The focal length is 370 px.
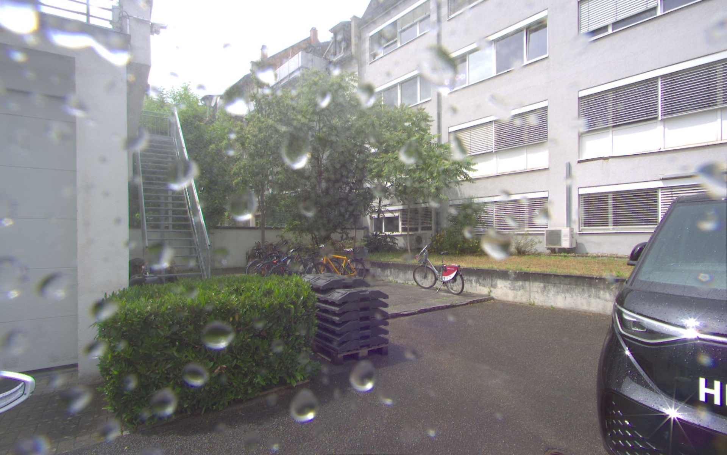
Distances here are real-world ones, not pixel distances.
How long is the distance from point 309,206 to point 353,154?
375 cm

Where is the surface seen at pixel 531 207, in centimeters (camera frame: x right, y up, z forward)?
(612, 92, 1354)

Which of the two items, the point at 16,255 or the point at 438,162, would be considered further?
the point at 438,162

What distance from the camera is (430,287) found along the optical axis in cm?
963

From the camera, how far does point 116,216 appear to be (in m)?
4.55

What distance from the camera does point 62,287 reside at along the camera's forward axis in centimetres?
485

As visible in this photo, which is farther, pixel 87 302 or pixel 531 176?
pixel 531 176

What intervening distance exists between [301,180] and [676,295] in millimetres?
10874

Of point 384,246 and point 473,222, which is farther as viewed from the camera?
point 384,246

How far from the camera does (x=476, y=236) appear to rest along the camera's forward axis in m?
15.2

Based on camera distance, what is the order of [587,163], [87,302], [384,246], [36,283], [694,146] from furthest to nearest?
[384,246], [587,163], [694,146], [36,283], [87,302]

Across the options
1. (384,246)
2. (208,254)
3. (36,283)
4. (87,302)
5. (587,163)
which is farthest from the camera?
(384,246)

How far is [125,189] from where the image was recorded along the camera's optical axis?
15.2ft

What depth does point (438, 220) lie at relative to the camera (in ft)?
54.1

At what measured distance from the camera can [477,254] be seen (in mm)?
12768

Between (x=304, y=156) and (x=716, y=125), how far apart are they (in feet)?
38.1

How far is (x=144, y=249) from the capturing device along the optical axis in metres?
8.02

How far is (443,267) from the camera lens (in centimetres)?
887

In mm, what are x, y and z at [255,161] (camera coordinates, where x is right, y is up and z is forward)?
(-3267, 2106, 11203)

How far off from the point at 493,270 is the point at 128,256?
7.13m

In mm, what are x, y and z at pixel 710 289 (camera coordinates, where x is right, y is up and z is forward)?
(2006, -307, 2152)

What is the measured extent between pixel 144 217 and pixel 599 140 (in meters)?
13.1

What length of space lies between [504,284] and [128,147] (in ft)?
24.6
